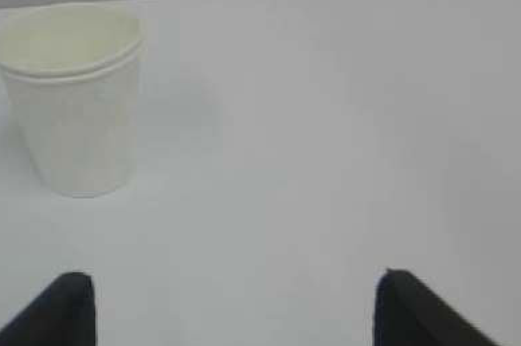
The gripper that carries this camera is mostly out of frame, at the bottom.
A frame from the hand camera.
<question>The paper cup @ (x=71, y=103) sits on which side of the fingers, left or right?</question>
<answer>left</answer>
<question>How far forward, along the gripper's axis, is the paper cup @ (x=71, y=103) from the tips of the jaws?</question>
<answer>19.7 cm</answer>
